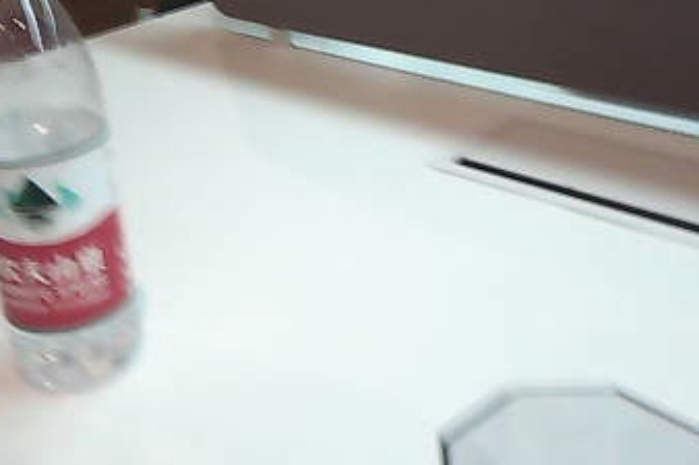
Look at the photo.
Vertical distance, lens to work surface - 29.5 centimetres.
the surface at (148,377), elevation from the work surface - 0.0 centimetres.
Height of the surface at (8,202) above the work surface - 10.8 centimetres.
